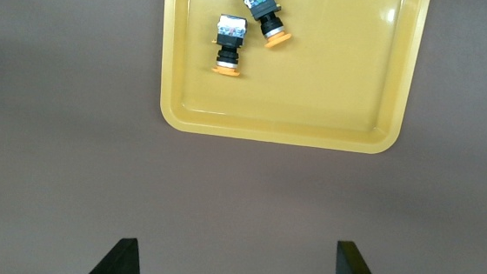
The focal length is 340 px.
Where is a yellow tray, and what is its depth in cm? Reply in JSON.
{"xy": [329, 89], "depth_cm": 48.1}
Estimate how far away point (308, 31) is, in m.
0.462
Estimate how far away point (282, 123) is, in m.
0.494
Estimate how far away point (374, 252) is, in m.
0.545
